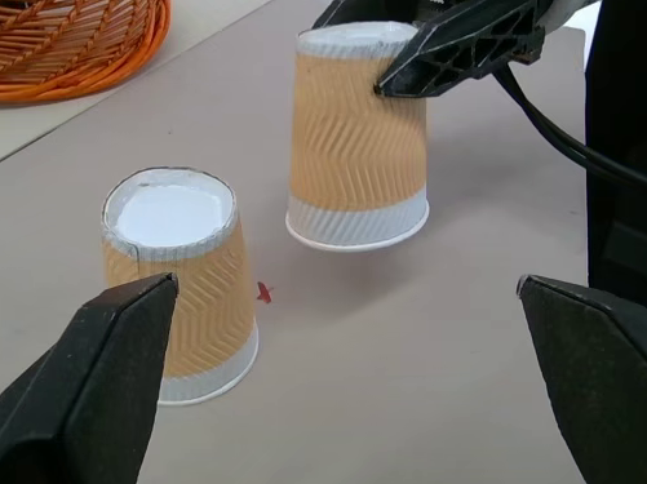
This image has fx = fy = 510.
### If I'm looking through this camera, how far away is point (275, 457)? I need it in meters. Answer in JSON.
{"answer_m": 0.203}

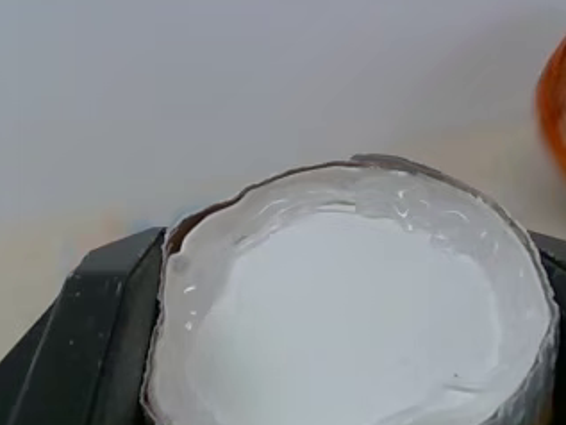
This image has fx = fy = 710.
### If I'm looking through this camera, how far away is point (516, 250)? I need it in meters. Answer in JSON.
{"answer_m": 0.085}

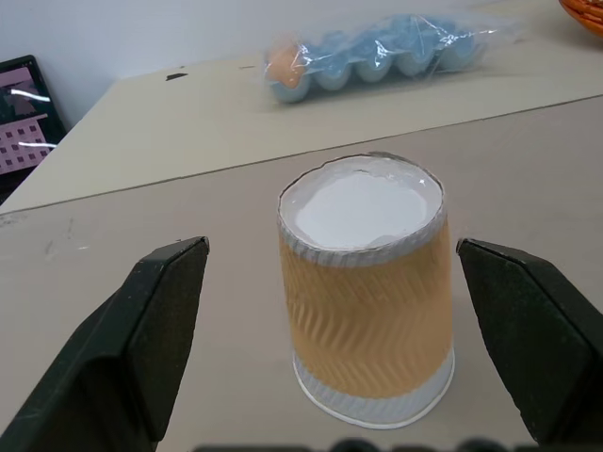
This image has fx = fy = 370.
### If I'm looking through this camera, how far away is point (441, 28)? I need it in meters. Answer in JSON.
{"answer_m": 0.387}

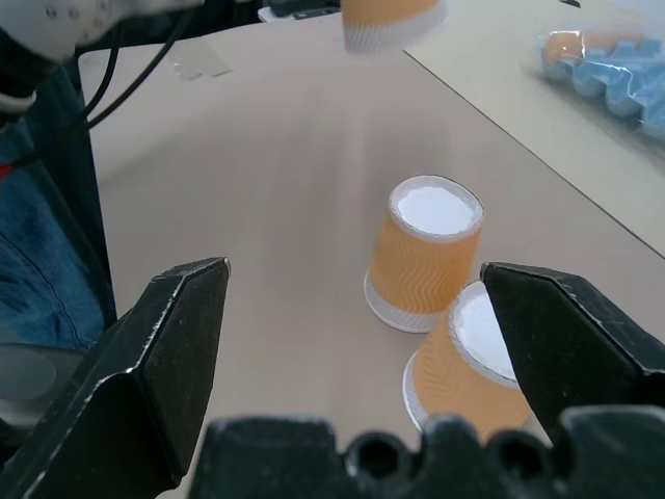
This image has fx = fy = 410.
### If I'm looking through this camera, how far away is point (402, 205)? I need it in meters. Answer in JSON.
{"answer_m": 0.239}

